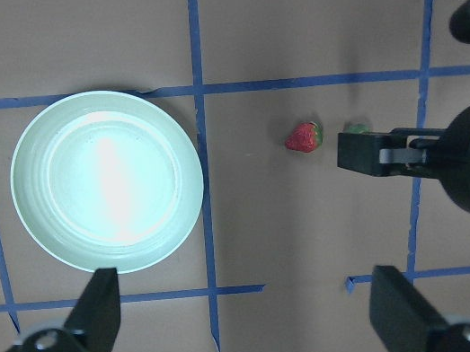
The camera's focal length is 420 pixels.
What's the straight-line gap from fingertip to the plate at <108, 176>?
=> The distance separating the plate at <108, 176> from the fingertips is 0.319 m.
